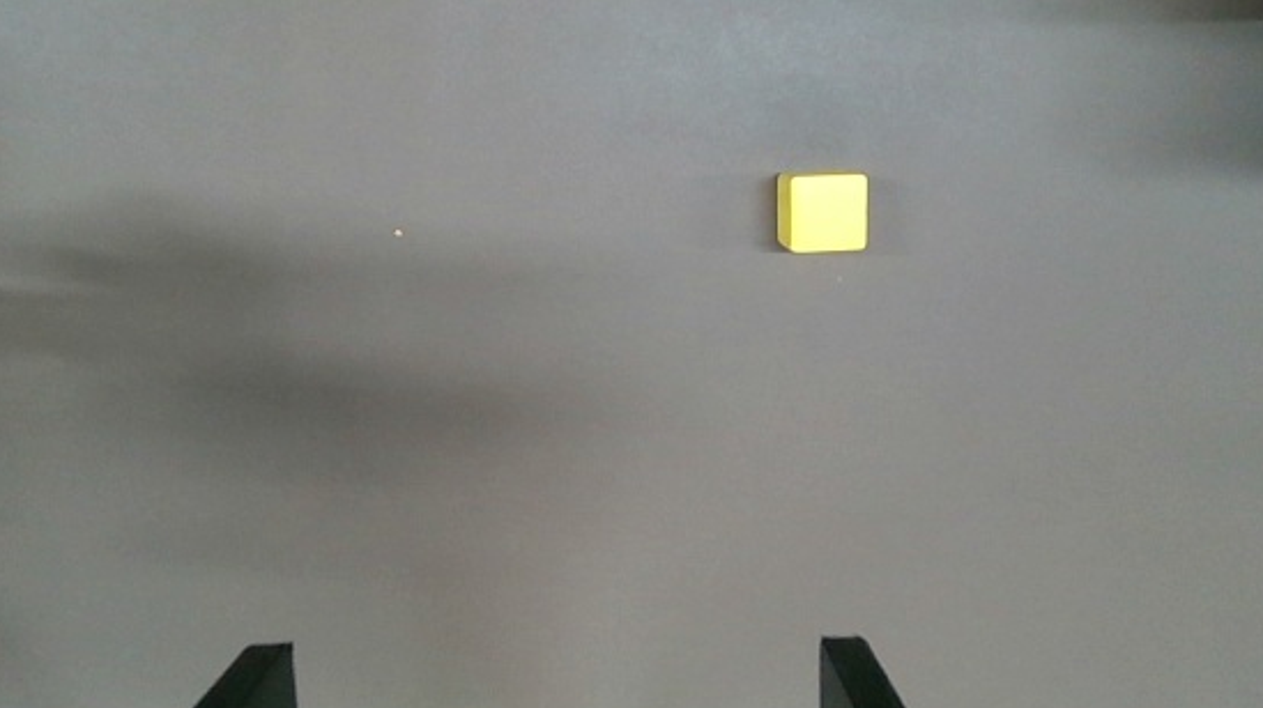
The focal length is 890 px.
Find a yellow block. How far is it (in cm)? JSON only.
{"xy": [820, 203], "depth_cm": 57.7}
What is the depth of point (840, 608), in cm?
68.9
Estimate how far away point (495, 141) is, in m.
0.611
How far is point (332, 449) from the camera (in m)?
0.660
